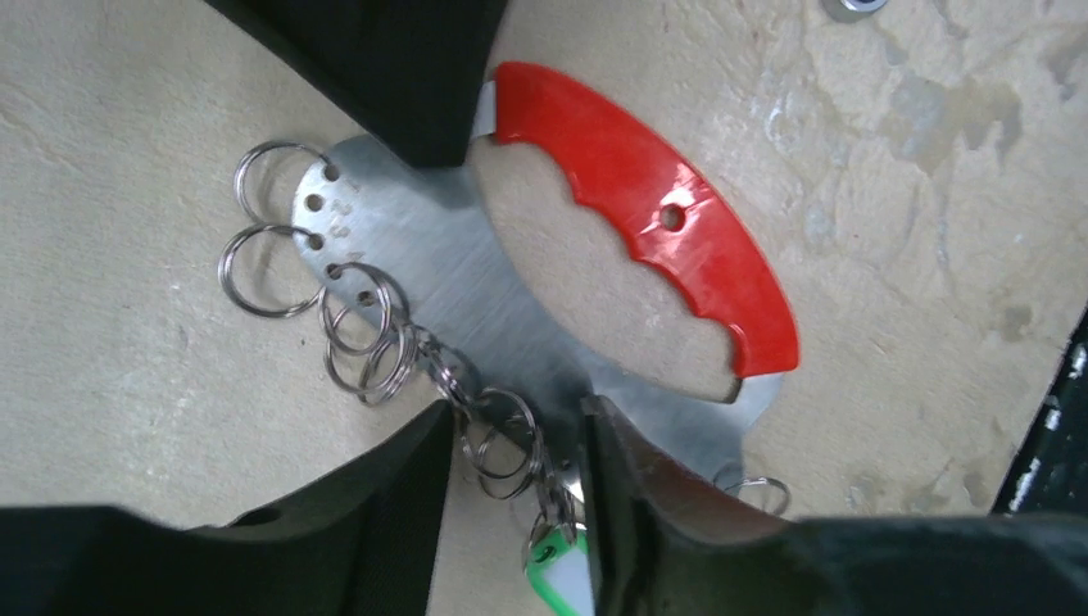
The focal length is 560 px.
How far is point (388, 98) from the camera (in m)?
0.102
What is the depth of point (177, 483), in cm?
14.4
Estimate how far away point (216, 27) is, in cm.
13.2
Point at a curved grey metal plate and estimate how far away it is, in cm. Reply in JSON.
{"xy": [402, 221], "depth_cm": 14.5}
